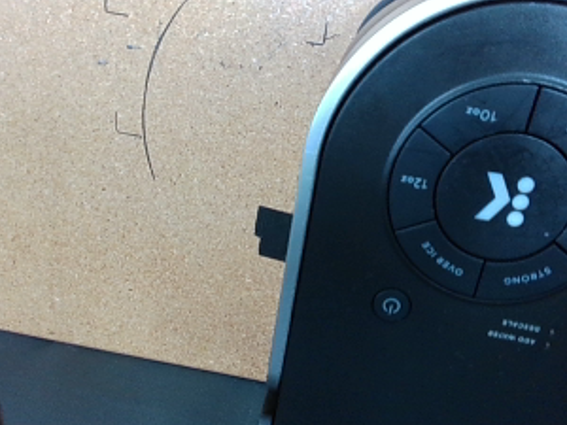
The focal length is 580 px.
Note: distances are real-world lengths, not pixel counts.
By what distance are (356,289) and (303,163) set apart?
4.6 centimetres

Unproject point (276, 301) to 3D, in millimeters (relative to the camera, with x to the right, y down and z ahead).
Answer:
(-6, 84, 550)

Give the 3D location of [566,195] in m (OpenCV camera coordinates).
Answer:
(0.080, -0.005, 0.164)

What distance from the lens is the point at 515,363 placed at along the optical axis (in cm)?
18.7

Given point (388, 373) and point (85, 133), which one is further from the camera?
point (85, 133)

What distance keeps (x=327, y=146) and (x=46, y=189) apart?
0.441m

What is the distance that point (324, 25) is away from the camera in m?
0.452

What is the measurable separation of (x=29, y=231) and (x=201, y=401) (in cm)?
23.2

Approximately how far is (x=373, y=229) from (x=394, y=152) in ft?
0.084

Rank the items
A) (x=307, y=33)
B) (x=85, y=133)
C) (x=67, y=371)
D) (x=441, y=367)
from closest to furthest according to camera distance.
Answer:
(x=441, y=367) < (x=307, y=33) < (x=85, y=133) < (x=67, y=371)

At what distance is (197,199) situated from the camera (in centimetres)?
52.4

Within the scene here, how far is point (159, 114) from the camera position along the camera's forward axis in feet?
1.643

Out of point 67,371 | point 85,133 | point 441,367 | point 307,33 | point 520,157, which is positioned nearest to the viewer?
point 520,157

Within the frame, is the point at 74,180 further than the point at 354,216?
Yes

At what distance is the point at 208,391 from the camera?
0.570 metres

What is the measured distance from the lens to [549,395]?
18.9 centimetres

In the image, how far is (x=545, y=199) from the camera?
165 millimetres

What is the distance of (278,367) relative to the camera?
0.666 ft

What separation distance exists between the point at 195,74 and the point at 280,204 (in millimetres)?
133

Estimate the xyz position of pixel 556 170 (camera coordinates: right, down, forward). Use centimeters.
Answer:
(7.7, -1.2, 16.2)

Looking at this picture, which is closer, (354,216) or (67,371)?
(354,216)

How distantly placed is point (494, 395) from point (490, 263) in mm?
49

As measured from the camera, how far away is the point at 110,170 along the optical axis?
528mm
